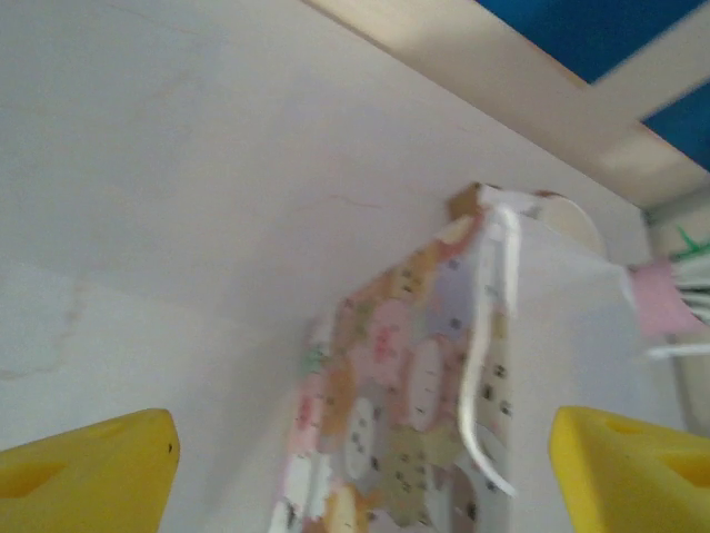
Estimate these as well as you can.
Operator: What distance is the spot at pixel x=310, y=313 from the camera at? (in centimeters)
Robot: 45.7
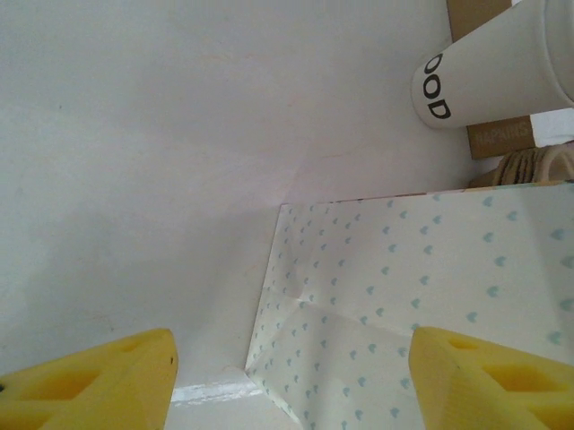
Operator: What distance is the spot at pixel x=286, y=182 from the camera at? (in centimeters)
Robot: 24.1
